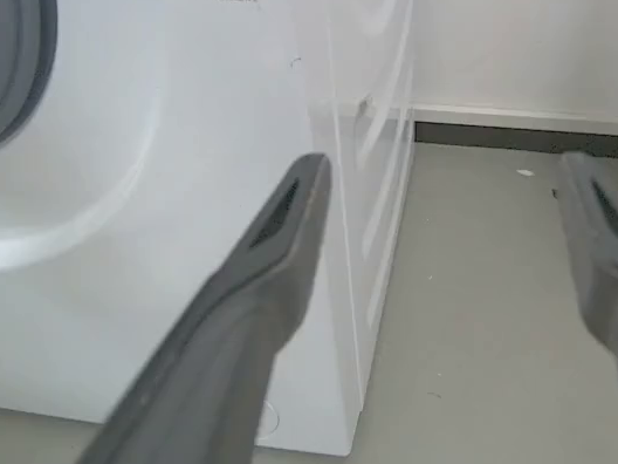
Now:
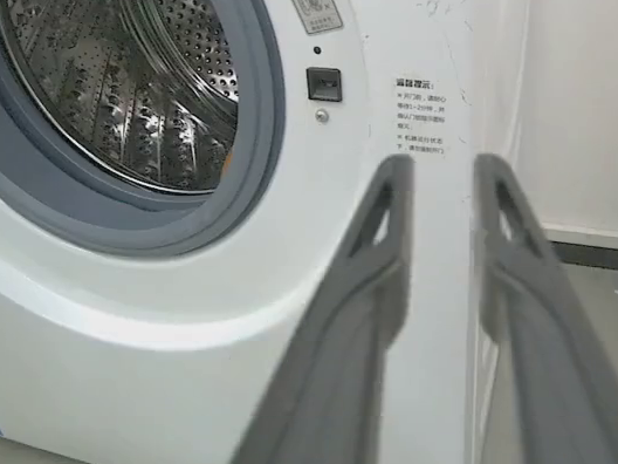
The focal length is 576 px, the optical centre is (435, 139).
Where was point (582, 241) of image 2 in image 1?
[485, 123]
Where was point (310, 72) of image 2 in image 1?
out of view
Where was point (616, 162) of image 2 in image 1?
[518, 36]
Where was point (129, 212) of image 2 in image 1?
out of view
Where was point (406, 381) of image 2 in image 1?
hidden
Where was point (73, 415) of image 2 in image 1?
out of view
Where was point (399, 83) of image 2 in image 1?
out of view
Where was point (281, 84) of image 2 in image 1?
out of view
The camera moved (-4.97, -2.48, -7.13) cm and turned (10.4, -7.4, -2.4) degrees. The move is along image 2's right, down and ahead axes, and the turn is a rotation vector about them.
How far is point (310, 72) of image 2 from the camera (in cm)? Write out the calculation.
Same point in image 1: out of view, so can't triangulate
Depth ≈ 36.8 cm
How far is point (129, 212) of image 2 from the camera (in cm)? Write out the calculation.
Same point in image 1: out of view, so can't triangulate
Depth ≈ 51.6 cm
